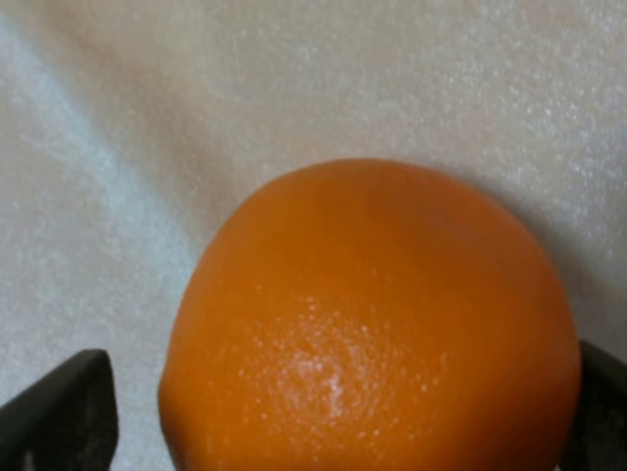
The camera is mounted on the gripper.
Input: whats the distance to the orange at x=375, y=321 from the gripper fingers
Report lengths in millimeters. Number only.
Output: 37
